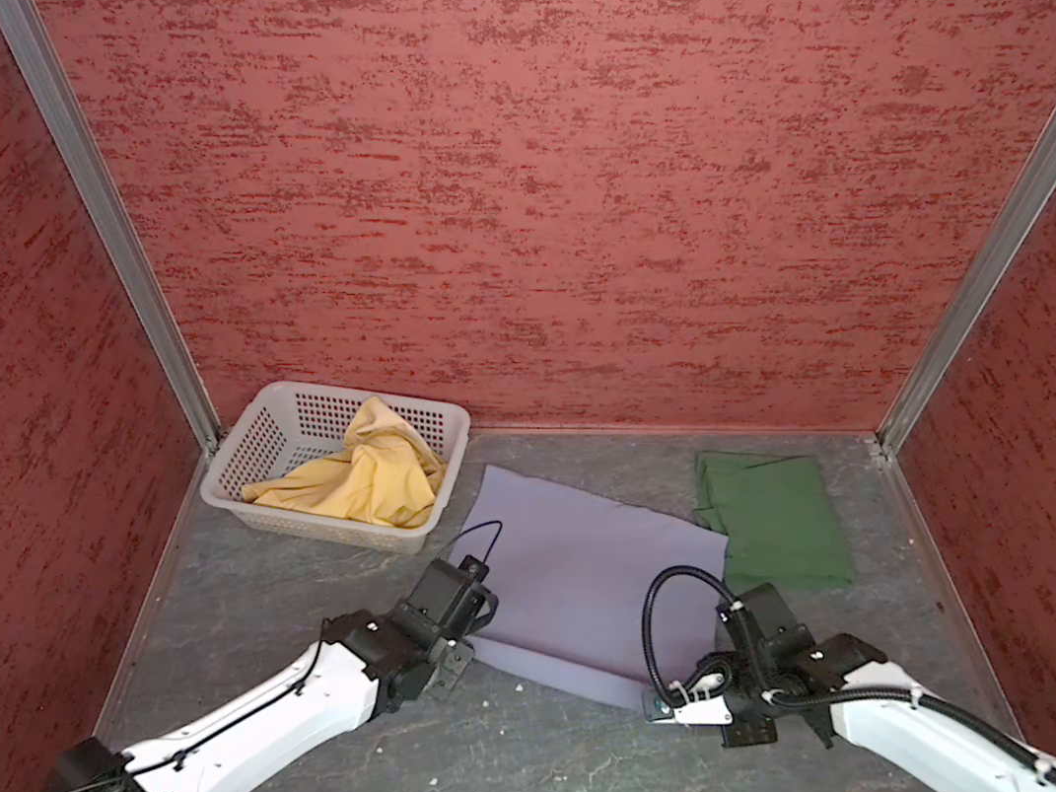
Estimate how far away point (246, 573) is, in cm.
106.4
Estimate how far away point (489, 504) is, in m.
1.15
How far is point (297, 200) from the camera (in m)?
0.96
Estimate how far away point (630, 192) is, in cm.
94.2
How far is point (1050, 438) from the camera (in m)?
0.92
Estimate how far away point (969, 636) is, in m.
1.06
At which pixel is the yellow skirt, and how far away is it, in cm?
(387, 473), 98.9 cm
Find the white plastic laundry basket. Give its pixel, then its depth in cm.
(370, 468), 98.6 cm
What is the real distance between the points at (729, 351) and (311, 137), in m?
0.69
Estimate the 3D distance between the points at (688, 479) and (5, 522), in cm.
93.8
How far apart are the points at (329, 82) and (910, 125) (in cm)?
71.1
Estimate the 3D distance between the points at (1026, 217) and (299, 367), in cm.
108.2
